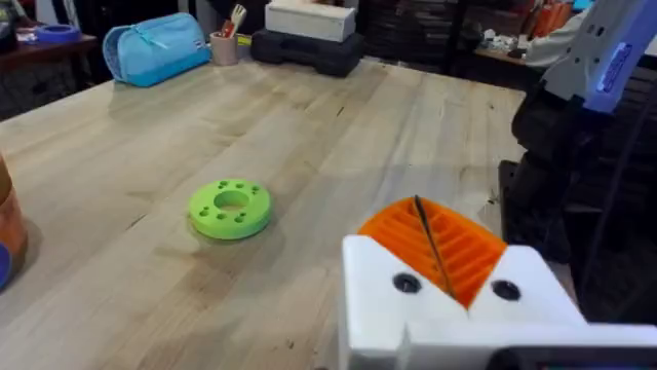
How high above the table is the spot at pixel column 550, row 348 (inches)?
8.8 inches.
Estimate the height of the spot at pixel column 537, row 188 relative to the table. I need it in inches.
1.9 inches.
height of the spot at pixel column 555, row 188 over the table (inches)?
2.2 inches.
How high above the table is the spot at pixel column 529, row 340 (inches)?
8.8 inches.
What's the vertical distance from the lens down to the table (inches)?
11.0 inches.
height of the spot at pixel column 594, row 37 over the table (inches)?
8.4 inches.
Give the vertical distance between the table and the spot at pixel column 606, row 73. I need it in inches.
7.4 inches.
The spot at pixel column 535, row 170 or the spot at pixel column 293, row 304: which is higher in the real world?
The spot at pixel column 535, row 170.
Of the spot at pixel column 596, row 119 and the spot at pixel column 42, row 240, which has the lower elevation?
The spot at pixel column 42, row 240.
